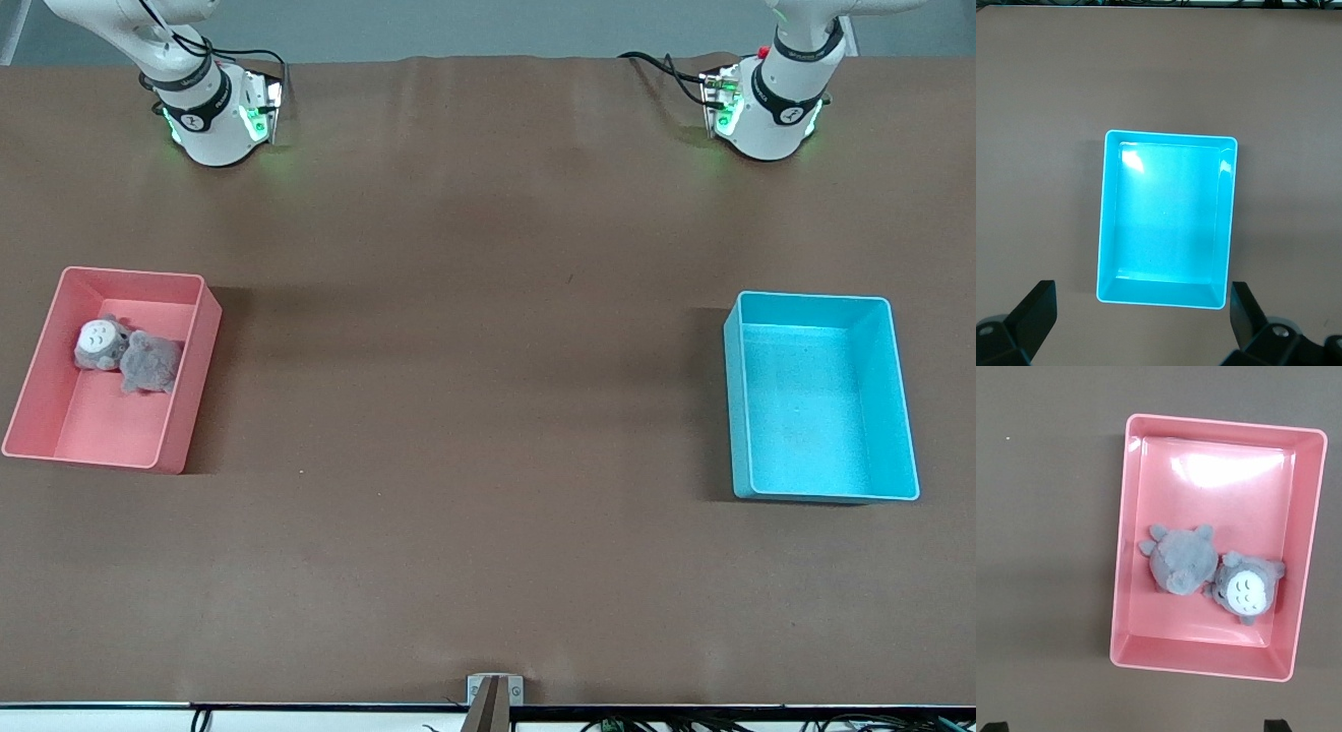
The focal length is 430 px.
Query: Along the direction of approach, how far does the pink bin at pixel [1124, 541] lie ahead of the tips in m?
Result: 0.418
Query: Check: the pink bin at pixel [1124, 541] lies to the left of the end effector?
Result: yes
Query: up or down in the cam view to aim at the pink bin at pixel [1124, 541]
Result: up
